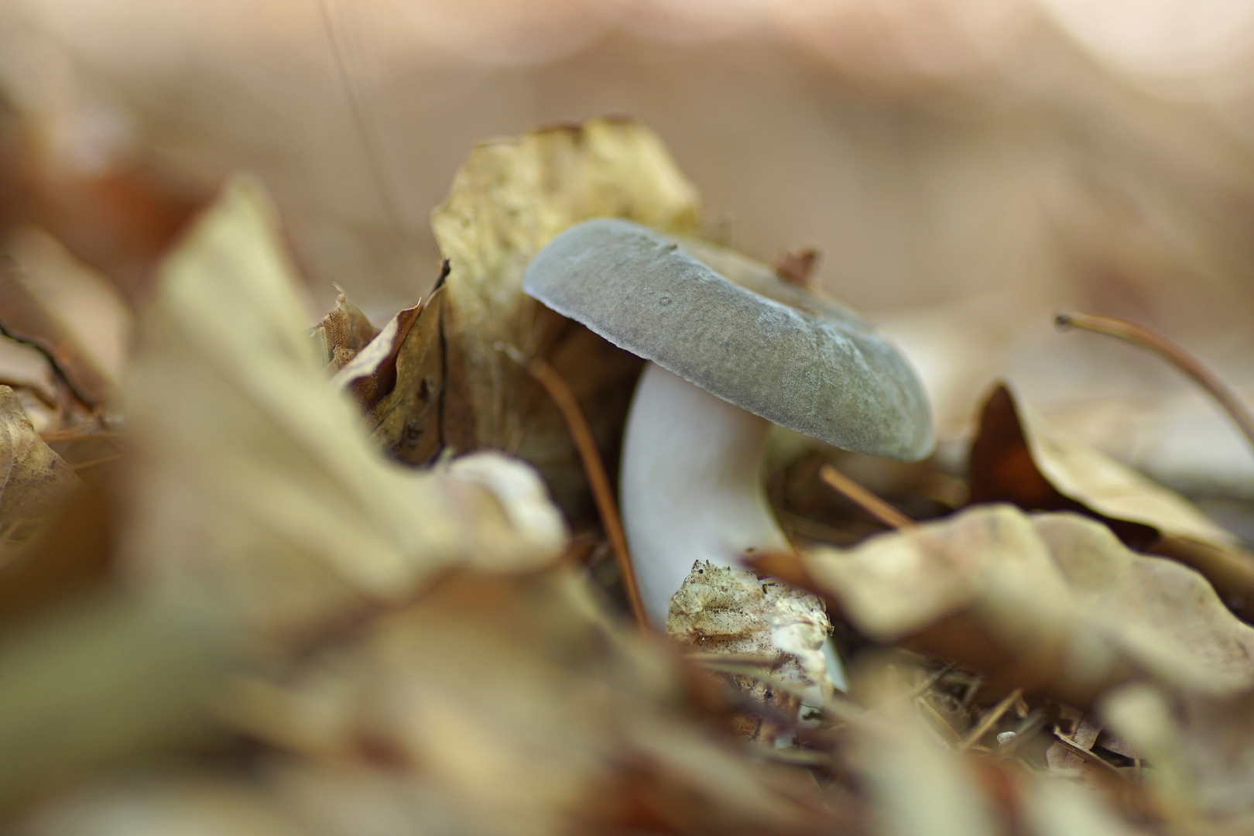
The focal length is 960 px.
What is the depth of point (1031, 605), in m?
0.101
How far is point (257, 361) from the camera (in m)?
0.068
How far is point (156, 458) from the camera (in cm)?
6.6
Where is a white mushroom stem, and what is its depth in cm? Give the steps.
Location: (693, 489)
Endpoints: (663, 368), (839, 687)
Size in pixels = √((839 − 663)² + (687 − 368)²) = 364 px
Actual size ≈ 5.5 cm
Distance from the camera = focal length × actual size / size in pixels = 960 × 5.5 / 364 = 14.5 cm
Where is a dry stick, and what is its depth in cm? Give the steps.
Location: (590, 469)
Endpoints: (512, 346), (647, 627)
Size in pixels = √((647 − 512)² + (627 − 346)²) = 312 px
Actual size ≈ 5.0 cm
Distance from the camera = focal length × actual size / size in pixels = 960 × 5.0 / 312 = 15.4 cm
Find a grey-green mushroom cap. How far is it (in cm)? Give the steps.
Location: (738, 335)
Endpoints: (546, 248), (930, 425)
Size in pixels = √((930 − 546)² + (425 − 248)²) = 423 px
Actual size ≈ 5.4 cm
Distance from the camera = focal length × actual size / size in pixels = 960 × 5.4 / 423 = 12.3 cm
